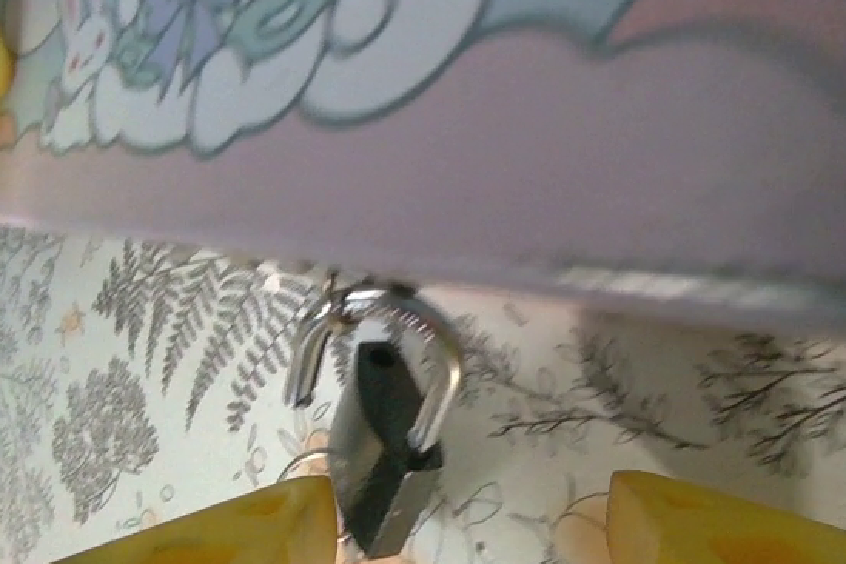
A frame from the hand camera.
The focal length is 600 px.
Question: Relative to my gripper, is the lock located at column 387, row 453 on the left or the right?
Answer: left

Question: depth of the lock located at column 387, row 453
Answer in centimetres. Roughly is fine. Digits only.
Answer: 10

